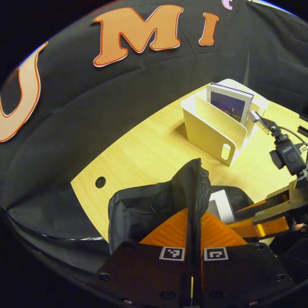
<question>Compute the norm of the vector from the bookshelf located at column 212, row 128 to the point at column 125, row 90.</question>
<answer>40.2 cm</answer>
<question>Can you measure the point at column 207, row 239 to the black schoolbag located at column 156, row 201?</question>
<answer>30.7 cm</answer>
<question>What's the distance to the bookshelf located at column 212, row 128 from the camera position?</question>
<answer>38.7 cm</answer>
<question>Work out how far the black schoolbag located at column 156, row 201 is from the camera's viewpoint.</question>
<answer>36.9 cm</answer>
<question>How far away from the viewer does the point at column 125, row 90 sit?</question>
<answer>52.1 cm</answer>
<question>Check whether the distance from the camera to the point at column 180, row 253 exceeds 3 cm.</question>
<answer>yes</answer>
